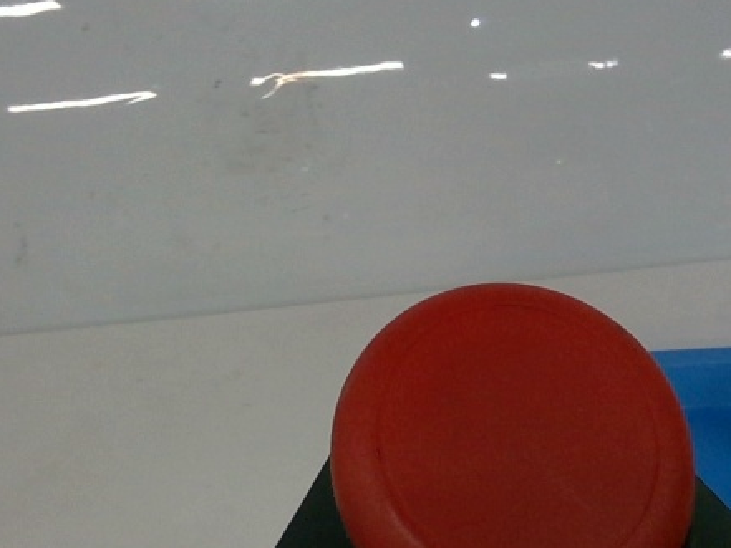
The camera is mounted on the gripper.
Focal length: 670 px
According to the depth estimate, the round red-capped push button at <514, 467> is 63 mm from the camera.
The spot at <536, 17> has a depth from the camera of 504 mm.
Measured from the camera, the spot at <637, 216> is 548 mm away.
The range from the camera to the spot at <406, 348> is 70 mm.
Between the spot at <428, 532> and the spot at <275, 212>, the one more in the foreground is the spot at <428, 532>.
